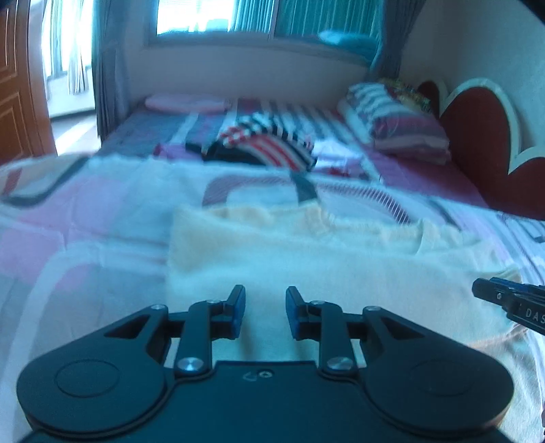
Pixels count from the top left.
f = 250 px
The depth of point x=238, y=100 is 144.9cm.
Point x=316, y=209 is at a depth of 26.7cm.
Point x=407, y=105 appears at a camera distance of 107.5cm.
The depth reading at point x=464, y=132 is 107.0cm.
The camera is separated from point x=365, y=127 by 119.0cm.
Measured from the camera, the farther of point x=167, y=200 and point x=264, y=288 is point x=167, y=200.
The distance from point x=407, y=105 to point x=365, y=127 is 28.0cm.
